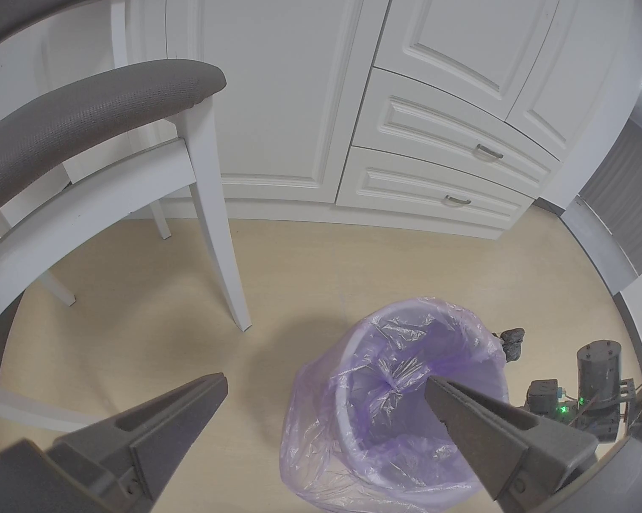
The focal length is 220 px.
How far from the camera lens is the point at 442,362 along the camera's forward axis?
0.861 feet

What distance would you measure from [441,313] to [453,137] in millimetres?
479

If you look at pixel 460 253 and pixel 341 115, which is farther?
pixel 460 253

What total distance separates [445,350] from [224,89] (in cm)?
60.5

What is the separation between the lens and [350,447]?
0.482 ft

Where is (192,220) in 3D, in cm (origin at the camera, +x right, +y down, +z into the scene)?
(-39.2, -11.6, 61.6)

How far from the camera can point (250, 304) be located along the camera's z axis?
1.567ft

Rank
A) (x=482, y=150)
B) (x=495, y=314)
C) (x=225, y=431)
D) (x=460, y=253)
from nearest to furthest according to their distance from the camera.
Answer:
(x=225, y=431), (x=482, y=150), (x=495, y=314), (x=460, y=253)

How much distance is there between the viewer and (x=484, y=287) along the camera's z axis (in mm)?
638

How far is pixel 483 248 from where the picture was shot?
2.571 feet

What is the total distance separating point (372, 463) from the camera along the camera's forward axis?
138mm

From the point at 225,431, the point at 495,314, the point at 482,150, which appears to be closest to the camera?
the point at 225,431

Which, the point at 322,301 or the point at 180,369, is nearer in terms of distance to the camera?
the point at 180,369

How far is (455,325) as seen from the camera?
0.815ft

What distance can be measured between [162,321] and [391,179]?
0.67 m

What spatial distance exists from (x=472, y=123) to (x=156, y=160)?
0.65 meters

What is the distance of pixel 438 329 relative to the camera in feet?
0.84

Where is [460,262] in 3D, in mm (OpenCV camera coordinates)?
(493, 17, 694)

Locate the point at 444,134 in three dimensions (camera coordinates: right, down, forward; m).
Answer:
(0.308, -0.313, 0.471)

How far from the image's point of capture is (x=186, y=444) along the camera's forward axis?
2.17 inches

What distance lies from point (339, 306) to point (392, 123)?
449mm

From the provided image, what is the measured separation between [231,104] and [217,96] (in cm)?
3.5

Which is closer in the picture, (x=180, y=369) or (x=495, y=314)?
(x=180, y=369)
